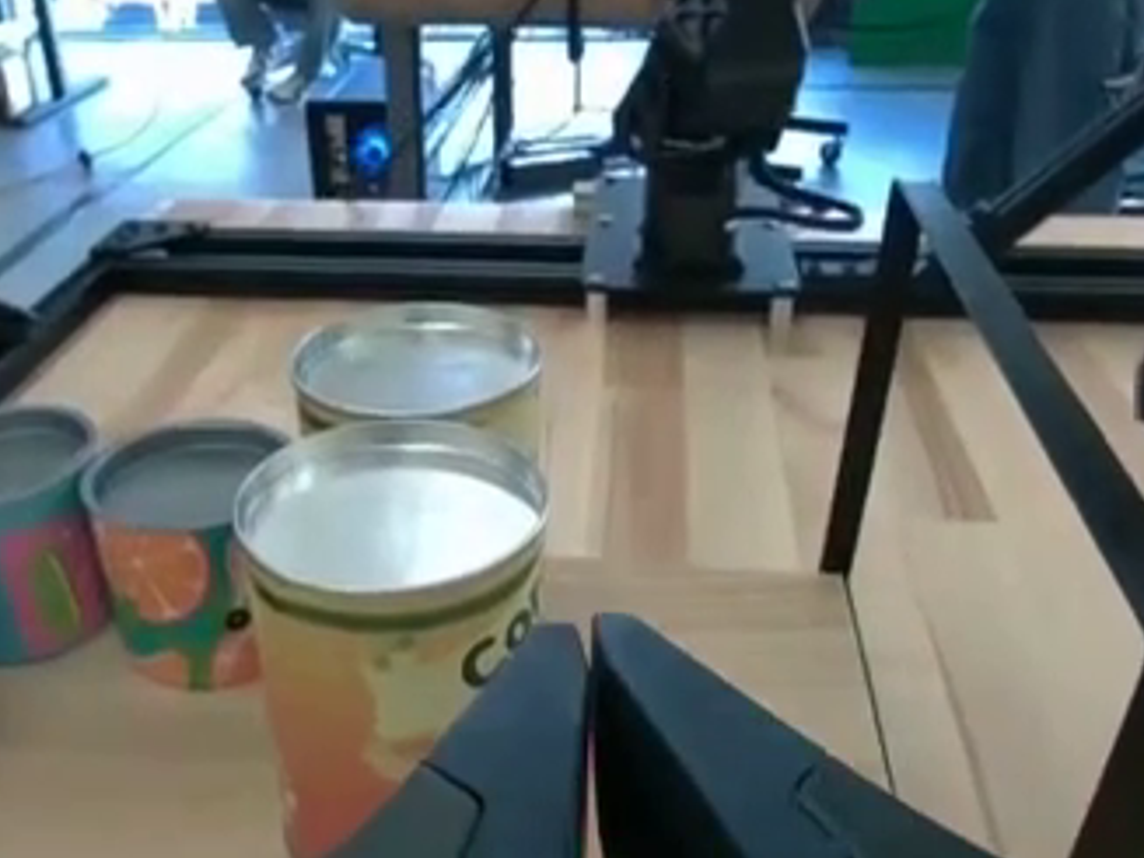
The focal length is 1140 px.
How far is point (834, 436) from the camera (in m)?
0.545
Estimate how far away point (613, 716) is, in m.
0.087
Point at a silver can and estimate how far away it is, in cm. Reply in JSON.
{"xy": [428, 358], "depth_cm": 30.8}
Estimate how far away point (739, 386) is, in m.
0.591
